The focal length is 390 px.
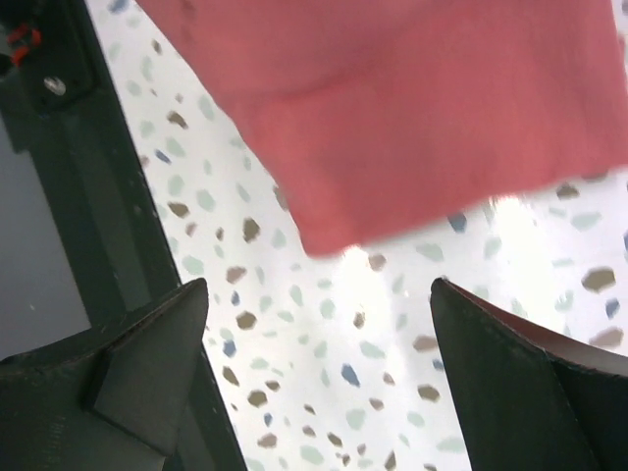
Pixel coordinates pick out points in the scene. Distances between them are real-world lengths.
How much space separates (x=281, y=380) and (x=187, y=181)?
0.185 m

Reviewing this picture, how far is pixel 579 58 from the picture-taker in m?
0.206

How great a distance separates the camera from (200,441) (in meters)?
0.357

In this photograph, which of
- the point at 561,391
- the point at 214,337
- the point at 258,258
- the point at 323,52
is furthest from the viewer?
the point at 214,337

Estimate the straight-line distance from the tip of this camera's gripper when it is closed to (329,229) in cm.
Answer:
12.6

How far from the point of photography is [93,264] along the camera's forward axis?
357mm

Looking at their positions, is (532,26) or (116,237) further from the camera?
(116,237)

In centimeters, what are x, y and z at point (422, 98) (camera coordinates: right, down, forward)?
(6.0, -8.5, 22.8)

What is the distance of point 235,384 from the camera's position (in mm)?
339

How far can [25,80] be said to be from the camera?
1.129ft

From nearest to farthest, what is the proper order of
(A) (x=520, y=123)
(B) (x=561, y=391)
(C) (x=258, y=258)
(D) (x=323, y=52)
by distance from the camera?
(B) (x=561, y=391), (D) (x=323, y=52), (A) (x=520, y=123), (C) (x=258, y=258)

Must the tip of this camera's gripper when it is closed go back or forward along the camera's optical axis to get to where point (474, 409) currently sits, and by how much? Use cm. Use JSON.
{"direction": "back", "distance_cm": 4.1}

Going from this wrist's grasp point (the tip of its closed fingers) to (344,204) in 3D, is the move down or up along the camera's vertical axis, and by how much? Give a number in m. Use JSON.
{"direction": "up", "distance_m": 0.043}

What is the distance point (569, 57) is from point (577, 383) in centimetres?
21.1

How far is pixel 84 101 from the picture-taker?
0.335 meters

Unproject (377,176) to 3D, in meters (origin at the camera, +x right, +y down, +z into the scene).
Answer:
(0.036, -0.043, 0.252)

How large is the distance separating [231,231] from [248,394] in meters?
0.145

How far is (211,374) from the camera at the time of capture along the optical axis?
343 millimetres

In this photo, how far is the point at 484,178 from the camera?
237 mm

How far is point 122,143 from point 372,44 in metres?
0.238

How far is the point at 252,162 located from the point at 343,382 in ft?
0.620

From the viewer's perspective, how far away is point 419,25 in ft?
0.684

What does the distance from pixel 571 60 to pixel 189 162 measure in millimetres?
271

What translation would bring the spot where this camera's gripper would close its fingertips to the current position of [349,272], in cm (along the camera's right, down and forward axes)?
(2.3, 0.5, 14.4)

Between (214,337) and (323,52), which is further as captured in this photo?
(214,337)

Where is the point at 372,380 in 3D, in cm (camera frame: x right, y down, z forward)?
(4.0, 10.9, 30.2)
